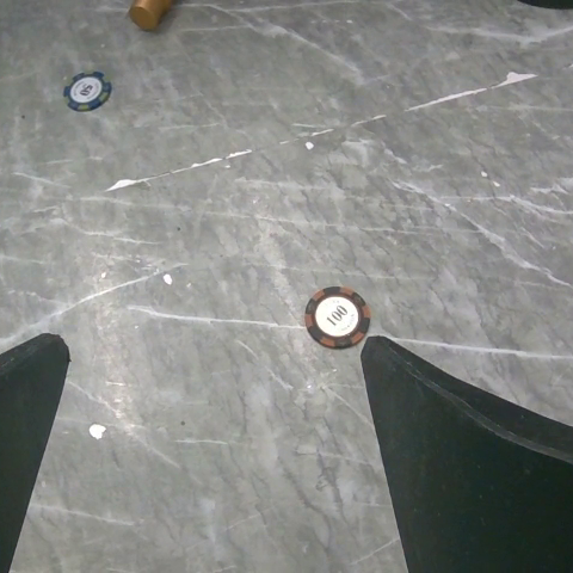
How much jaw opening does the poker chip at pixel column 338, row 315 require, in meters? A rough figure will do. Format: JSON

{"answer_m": 0.04}

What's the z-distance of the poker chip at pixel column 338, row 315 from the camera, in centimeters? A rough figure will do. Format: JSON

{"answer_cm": 32}

